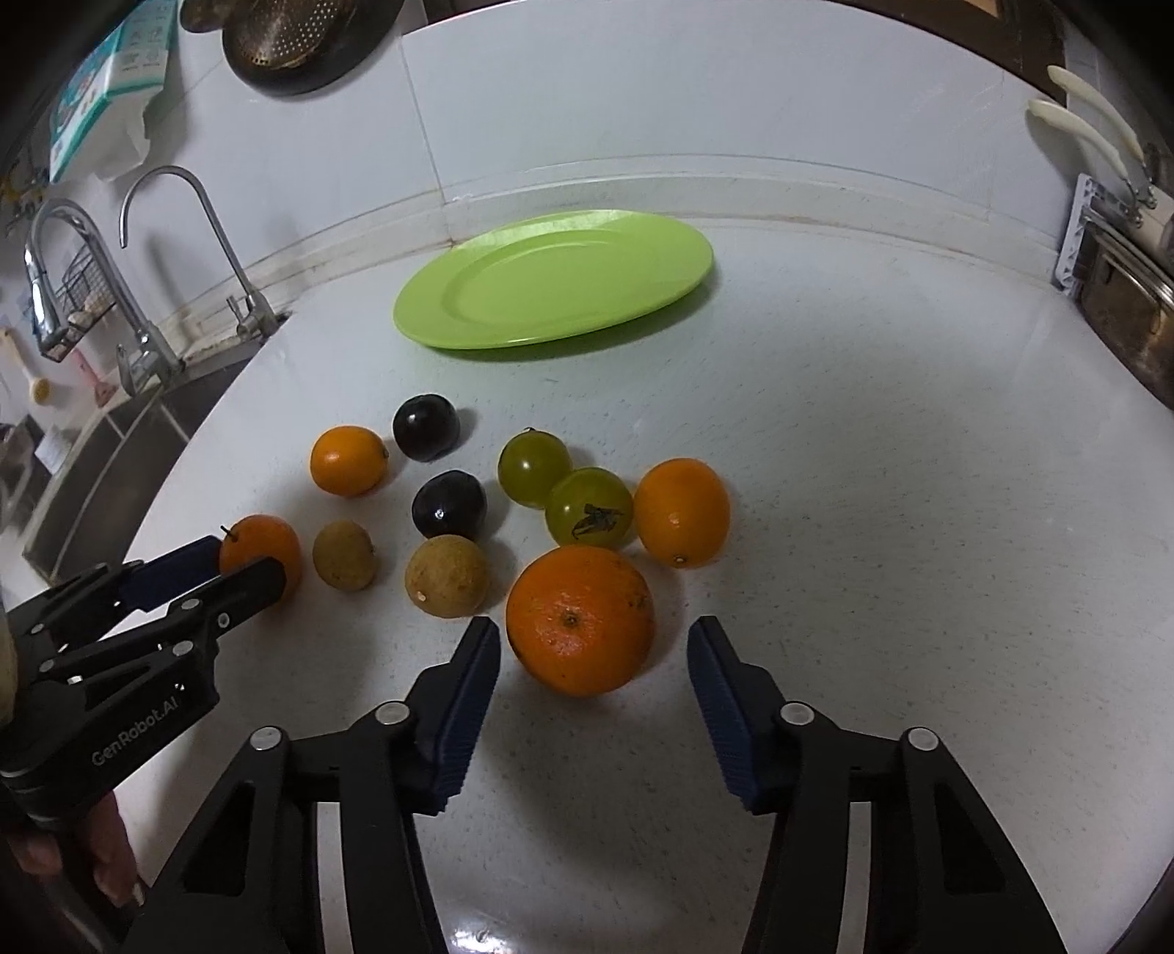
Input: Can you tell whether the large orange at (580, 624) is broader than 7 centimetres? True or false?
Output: false
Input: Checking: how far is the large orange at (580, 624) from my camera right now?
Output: about 10.6 centimetres
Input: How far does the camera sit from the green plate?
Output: about 28.4 centimetres
